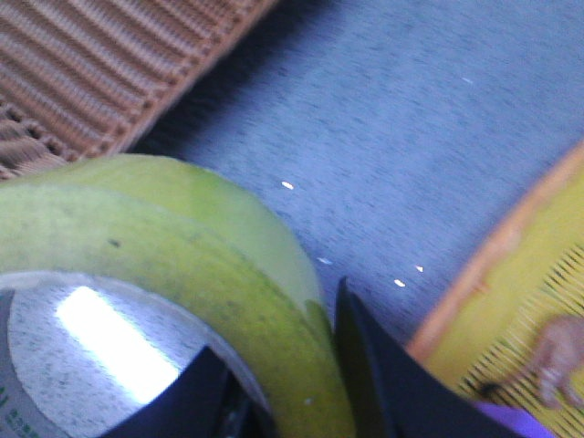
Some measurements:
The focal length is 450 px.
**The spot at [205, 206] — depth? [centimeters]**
Roughly 10cm

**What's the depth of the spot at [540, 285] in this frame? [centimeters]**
Roughly 30cm

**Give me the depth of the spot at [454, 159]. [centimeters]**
Roughly 35cm

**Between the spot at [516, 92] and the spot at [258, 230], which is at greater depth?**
The spot at [516, 92]

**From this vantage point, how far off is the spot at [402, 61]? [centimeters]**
Roughly 38cm

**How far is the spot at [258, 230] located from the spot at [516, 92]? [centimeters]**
Roughly 34cm

